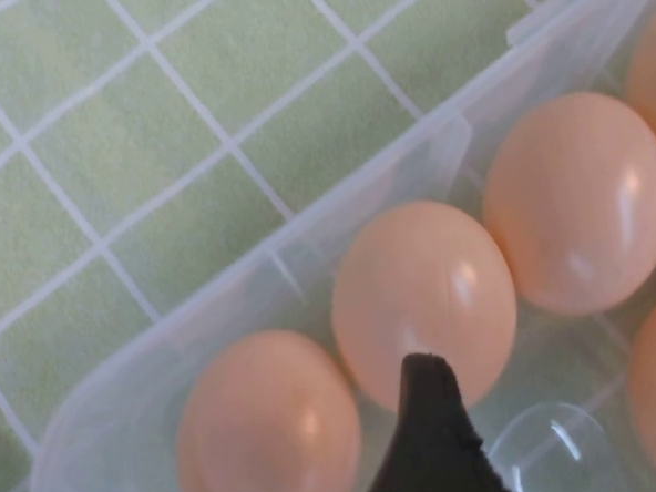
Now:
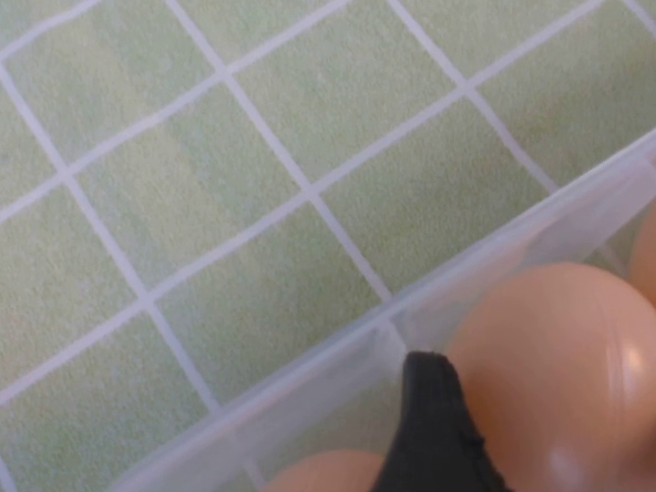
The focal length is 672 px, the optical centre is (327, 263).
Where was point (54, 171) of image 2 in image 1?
[11, 140]
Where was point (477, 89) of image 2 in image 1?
[365, 43]
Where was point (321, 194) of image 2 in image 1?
[240, 145]
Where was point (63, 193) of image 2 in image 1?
[20, 159]
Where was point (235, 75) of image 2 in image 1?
[157, 45]
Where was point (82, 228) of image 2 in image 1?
[40, 189]
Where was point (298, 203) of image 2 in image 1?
[221, 154]
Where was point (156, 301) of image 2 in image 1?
[109, 246]
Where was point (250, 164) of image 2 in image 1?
[177, 123]
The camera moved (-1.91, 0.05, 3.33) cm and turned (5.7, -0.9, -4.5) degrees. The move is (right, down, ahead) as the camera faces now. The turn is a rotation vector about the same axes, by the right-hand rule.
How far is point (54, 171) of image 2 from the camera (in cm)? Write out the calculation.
In image 1: (11, 140)
Lens distortion: small
Corrected for the turn = (11, 140) rotated by (-5.7, 0.9, 4.5) degrees = (36, 185)
Shift in x = 36 - 54 = -18 px
Pixels from centre = 36 - 327 = -291 px
Depth = (focal length * move right - pixels from centre * move ahead) / shift = (672 * (-1.91) - (-291) * 3.33) / (-18) = (-1283.52 - (-969.03)) / (-18) = -314.49 / (-18) = 17.5 cm
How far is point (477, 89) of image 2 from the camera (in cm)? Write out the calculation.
In image 1: (365, 43)
Lens distortion: small
Corrected for the turn = (365, 43) rotated by (-5.7, 0.9, 4.5) degrees = (389, 119)
Shift in x = 389 - 477 = -88 px
Pixels from centre = 389 - 327 = 62 px
Depth = (focal length * move right - pixels from centre * move ahead) / shift = (672 * (-1.91) - 62 * 3.33) / (-88) = (-1283.52 - 206.46) / (-88) = -1489.98 / (-88) = 16.9 cm
